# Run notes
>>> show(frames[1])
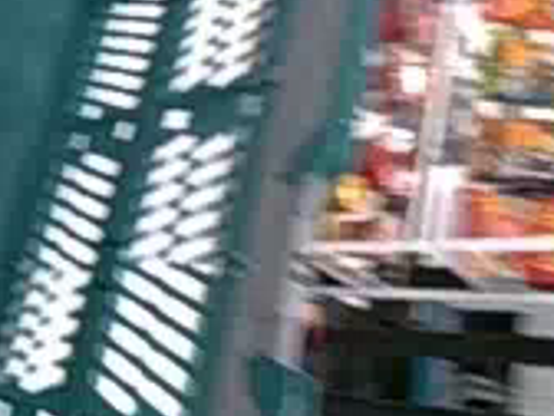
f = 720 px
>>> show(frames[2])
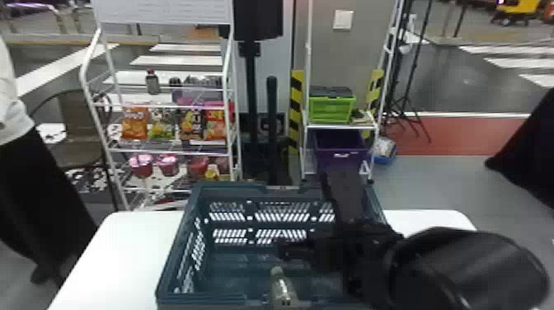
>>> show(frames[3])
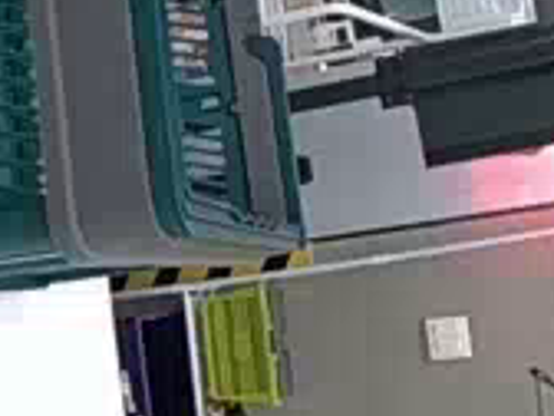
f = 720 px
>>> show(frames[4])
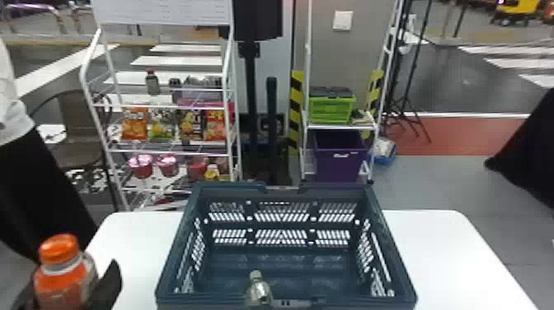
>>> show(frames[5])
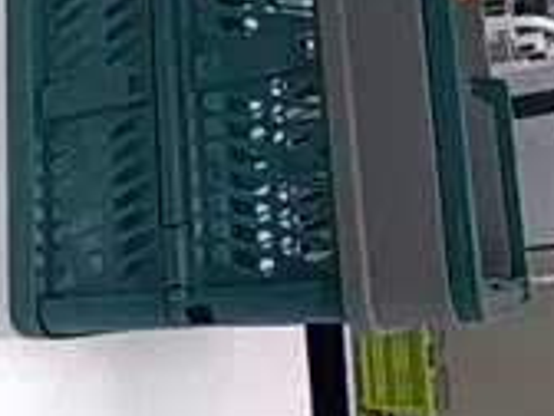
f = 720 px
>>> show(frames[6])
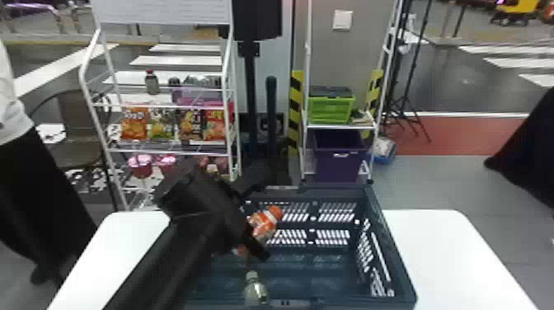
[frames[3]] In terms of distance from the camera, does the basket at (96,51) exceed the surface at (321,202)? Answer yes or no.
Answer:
no
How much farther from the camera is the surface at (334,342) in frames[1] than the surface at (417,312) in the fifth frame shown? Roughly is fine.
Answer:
1.1m
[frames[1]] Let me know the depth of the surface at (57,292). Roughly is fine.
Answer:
0.4m
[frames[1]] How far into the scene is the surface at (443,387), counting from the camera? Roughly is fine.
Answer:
2.1m
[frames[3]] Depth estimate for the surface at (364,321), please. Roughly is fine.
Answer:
2.3m
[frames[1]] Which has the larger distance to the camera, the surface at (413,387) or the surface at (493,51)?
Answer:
the surface at (413,387)
